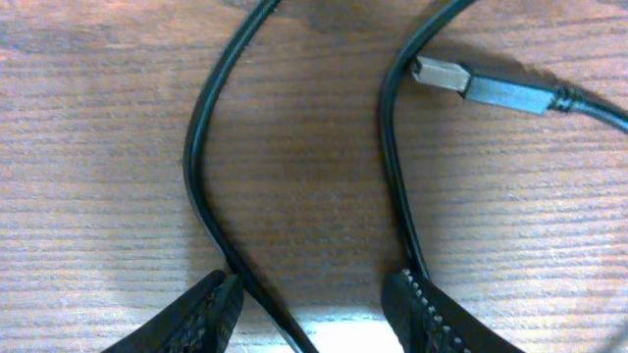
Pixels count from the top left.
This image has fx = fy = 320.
In camera coordinates, the spot at pixel <118, 100> has a depth of 9.4 cm.
The spot at pixel <147, 306> lies at roughly 10.0 cm from the camera.
The spot at pixel <84, 265> lies at roughly 9.9 cm from the camera.
The estimated depth of the spot at pixel <529, 197> from the camera is 9.6 cm.
In this image, the depth of the spot at pixel <296, 303> is roughly 9.9 cm.
The depth of the spot at pixel <580, 211> is 9.6 cm.
Looking through the camera, the spot at pixel <530, 140> is about 9.4 cm away.
The spot at pixel <529, 197> and the spot at pixel <147, 306> sit about 12.3 cm from each other.
